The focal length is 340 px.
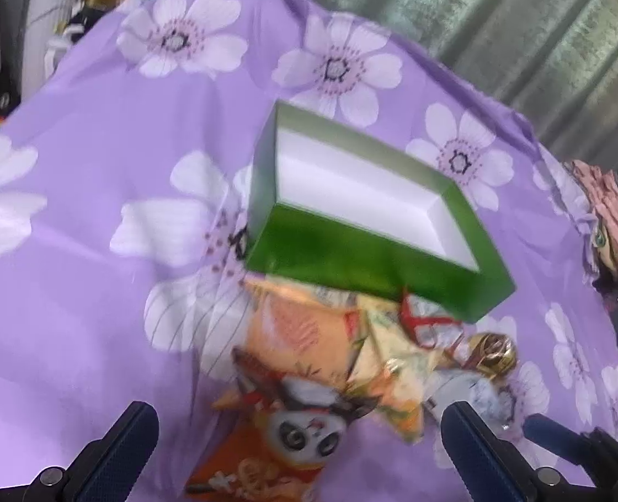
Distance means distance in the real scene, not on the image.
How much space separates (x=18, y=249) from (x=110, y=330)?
0.337ft

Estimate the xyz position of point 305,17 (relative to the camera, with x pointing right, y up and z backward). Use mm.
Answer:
(-2, 403, -483)

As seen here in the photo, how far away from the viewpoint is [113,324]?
0.185m

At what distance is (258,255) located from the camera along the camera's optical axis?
0.253 meters

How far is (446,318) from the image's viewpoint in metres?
0.275

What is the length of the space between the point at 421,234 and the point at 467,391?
25.5 cm

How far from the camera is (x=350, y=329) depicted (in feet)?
0.684

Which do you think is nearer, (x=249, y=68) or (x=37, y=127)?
(x=37, y=127)

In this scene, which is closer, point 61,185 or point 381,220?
point 61,185

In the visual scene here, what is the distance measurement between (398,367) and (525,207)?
59.5 centimetres

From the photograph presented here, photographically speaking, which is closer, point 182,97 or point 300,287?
point 300,287

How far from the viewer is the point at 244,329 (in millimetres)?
230

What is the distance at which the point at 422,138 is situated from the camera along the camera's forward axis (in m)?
0.608

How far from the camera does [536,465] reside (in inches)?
9.86

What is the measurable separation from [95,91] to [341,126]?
32.0cm

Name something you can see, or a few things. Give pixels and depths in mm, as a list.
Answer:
- empty green box (360, 254): 258 mm
- orange panda packet (283, 441): 130 mm
- cloth-covered table (28, 314): 159 mm

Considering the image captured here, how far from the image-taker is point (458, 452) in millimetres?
84

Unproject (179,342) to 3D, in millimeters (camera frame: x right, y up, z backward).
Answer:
(-81, -56, -196)
